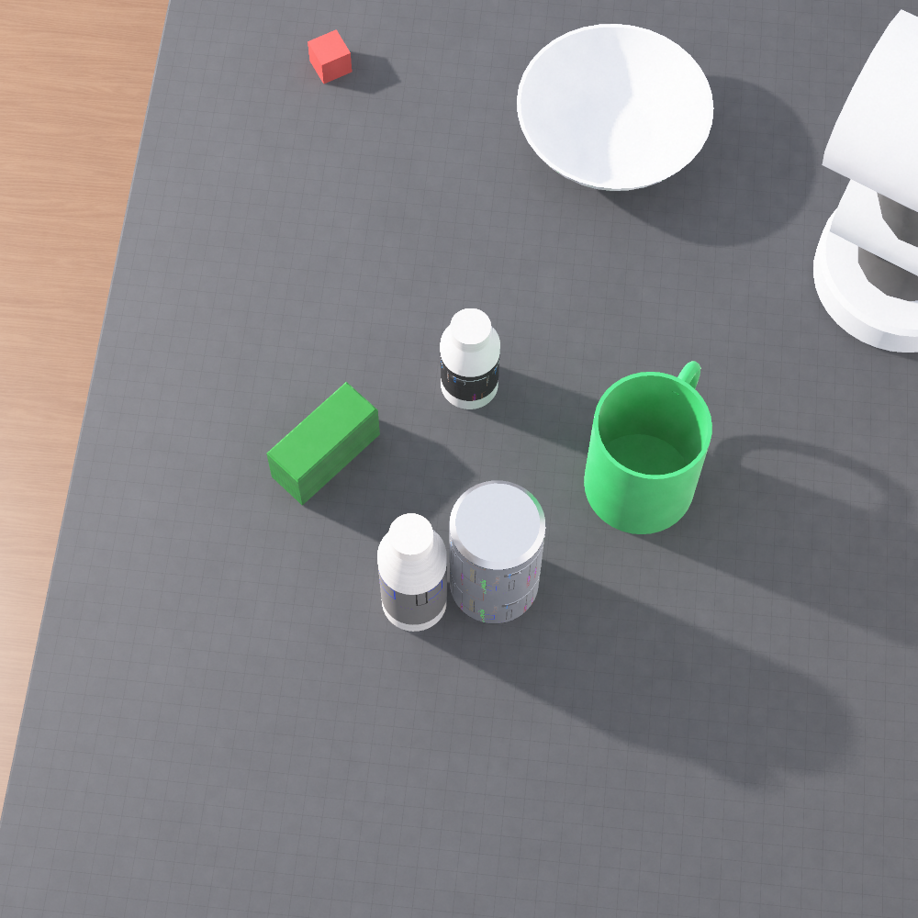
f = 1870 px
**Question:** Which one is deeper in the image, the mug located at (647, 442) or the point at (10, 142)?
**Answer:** the point at (10, 142)

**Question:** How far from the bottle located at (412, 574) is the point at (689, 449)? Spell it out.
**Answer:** twenty-five centimetres

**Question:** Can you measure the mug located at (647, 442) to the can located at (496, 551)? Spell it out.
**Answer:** twenty-two centimetres

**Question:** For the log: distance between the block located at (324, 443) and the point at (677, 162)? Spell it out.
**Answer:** thirty-eight centimetres

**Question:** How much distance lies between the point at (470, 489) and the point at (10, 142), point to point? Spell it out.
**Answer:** one hundred forty-four centimetres

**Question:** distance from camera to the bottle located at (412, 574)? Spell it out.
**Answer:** one hundred twenty-eight centimetres

